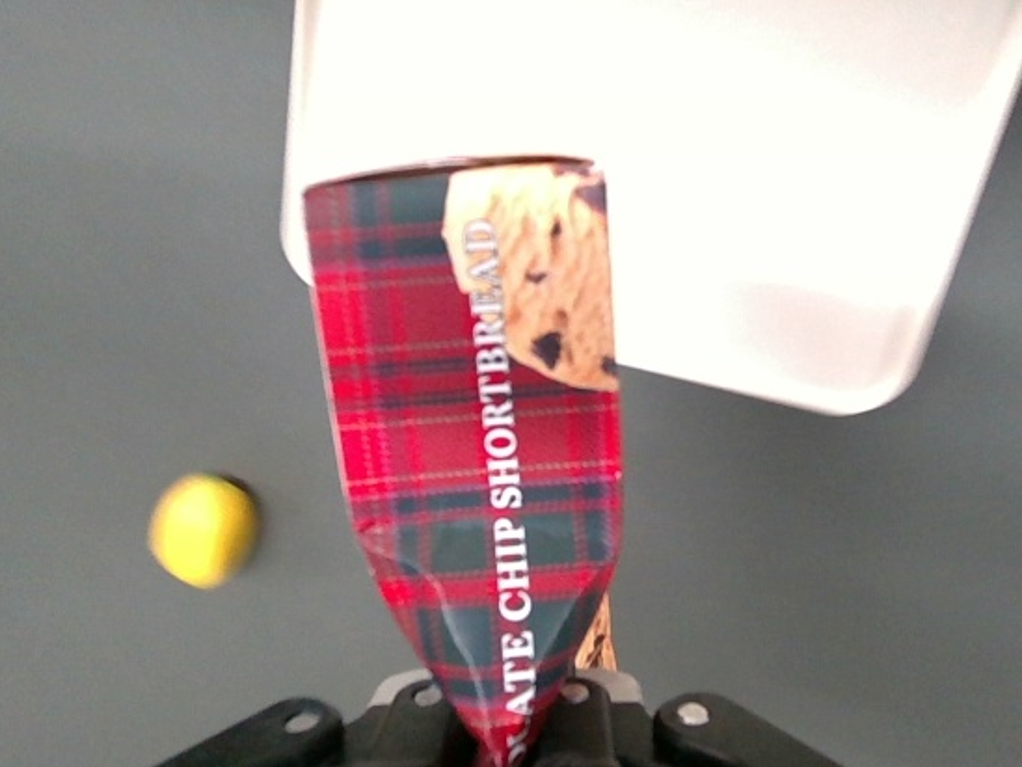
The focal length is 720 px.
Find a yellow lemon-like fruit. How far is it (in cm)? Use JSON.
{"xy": [207, 518], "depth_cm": 50.0}
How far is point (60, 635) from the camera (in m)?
0.59
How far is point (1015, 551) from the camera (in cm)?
44.4
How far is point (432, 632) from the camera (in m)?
0.10
